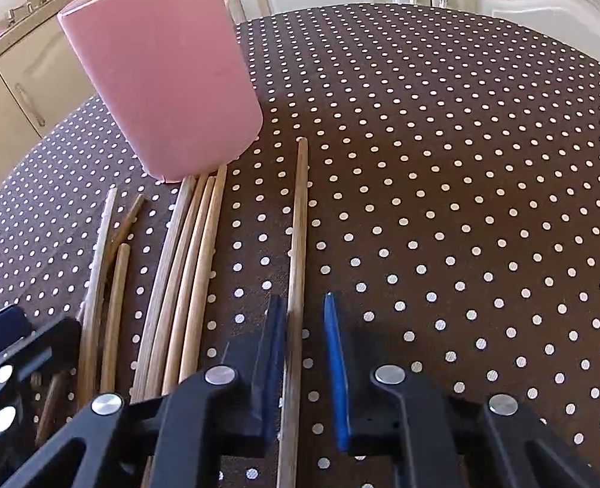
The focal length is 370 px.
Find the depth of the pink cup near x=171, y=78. 14.7 centimeters
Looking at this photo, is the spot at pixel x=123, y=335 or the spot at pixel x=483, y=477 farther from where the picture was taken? The spot at pixel x=123, y=335
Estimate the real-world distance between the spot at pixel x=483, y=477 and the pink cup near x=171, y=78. 17.9 centimeters
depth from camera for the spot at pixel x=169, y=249 16.2 centimeters
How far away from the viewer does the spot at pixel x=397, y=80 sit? 20.9 centimeters
